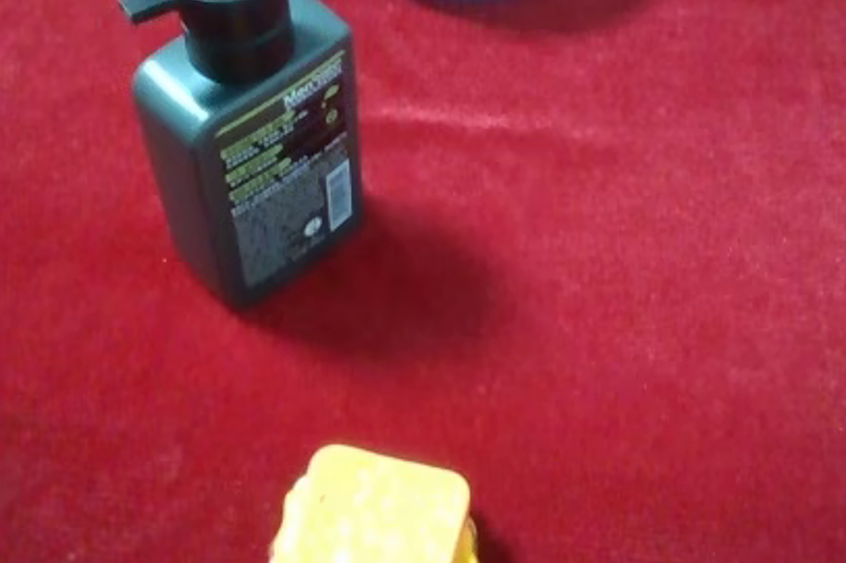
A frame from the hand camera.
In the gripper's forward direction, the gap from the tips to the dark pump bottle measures 0.24 m.
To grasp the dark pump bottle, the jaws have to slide left.
